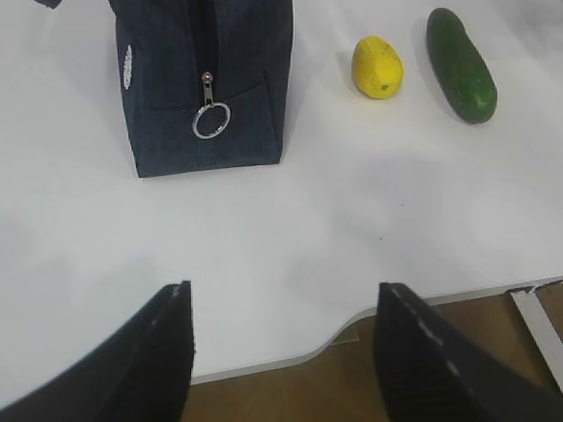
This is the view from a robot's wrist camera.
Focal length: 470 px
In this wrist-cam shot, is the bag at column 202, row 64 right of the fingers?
No
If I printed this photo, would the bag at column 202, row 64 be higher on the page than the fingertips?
Yes
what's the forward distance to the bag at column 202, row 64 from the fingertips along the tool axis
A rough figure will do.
Around 26 cm
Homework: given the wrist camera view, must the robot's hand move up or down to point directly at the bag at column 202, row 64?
Up
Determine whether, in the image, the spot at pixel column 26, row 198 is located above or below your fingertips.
Above
